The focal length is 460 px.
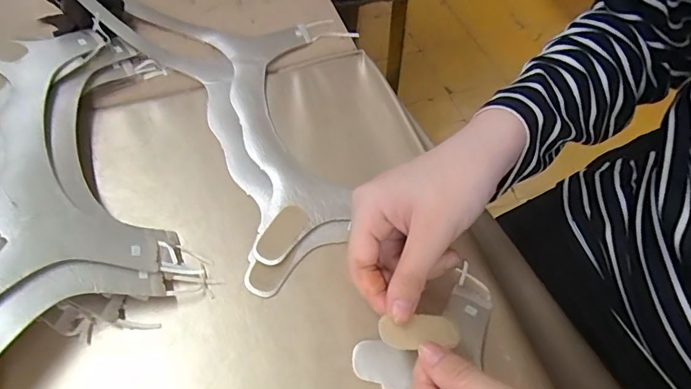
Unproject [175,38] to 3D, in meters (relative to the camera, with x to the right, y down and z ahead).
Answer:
(-0.159, -0.145, 0.429)

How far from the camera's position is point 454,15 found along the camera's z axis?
1594 millimetres

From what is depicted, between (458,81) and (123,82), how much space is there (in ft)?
4.033

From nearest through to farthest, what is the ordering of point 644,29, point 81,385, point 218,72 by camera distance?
point 81,385 → point 644,29 → point 218,72

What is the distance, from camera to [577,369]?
312 millimetres

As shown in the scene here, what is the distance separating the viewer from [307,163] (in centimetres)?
36.6

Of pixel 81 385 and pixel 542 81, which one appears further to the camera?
pixel 542 81

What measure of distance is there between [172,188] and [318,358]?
0.166 metres

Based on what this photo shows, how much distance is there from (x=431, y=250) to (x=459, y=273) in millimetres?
72

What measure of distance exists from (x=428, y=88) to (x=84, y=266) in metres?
1.269

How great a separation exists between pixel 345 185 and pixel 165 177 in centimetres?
13.8

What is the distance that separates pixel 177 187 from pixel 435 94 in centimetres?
118.6

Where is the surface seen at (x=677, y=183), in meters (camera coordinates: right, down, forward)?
(0.245, -0.008, 0.353)

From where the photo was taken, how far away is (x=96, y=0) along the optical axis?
0.389 m

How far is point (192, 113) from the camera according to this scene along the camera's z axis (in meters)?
0.387

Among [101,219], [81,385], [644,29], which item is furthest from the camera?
[644,29]

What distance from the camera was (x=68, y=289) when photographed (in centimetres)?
26.5

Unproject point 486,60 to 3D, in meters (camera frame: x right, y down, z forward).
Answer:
(0.457, -0.435, 1.527)

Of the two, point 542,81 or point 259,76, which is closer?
point 542,81

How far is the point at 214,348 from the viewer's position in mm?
287

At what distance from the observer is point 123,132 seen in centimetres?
36.6

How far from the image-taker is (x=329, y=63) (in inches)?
16.80

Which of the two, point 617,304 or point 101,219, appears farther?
point 617,304
